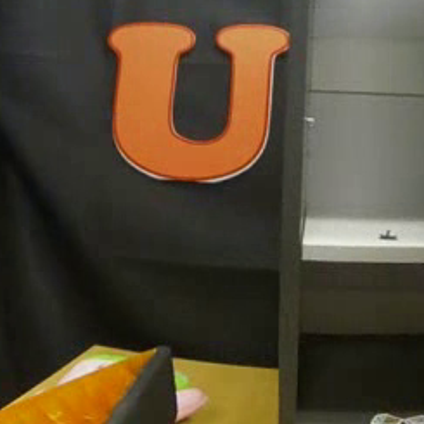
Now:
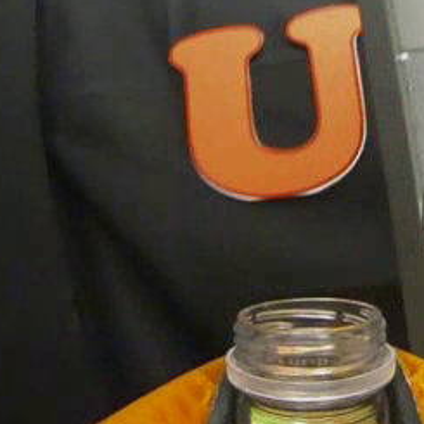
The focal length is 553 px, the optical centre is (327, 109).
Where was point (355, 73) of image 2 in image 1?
[268, 87]
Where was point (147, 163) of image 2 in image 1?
[72, 132]
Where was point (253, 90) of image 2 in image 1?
[177, 83]
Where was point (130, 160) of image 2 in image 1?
[57, 126]
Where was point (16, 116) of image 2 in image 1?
out of view
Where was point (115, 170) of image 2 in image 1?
[41, 133]
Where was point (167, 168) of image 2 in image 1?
[88, 137]
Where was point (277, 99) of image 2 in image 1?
[197, 95]
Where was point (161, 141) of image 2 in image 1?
[88, 112]
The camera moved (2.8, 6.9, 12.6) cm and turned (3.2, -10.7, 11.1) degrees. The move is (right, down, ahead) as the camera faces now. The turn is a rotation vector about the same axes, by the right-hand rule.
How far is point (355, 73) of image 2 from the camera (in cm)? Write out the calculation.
In image 1: (268, 87)
Lens distortion: too large to triangulate
Estimated depth ~ 74.9 cm
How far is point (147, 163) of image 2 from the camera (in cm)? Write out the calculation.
In image 1: (72, 132)
Lens distortion: too large to triangulate
Estimated depth ~ 81.0 cm
